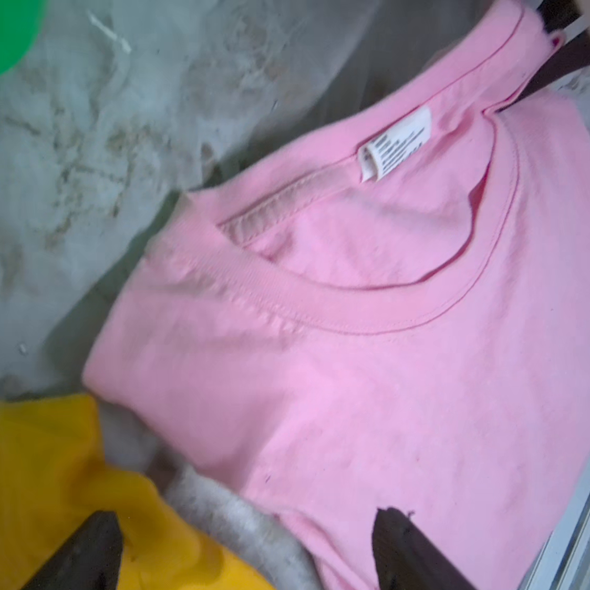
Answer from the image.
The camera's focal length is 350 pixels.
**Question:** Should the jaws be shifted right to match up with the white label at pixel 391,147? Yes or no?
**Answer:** Yes.

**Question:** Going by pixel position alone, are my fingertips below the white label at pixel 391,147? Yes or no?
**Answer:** Yes.

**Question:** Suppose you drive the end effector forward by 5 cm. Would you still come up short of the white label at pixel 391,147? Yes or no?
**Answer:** Yes.

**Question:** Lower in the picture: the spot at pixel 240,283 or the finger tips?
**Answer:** The finger tips.

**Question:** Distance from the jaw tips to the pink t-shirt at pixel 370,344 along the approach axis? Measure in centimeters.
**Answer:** Roughly 6.6 cm.

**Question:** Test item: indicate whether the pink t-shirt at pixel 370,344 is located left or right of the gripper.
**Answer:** Right.

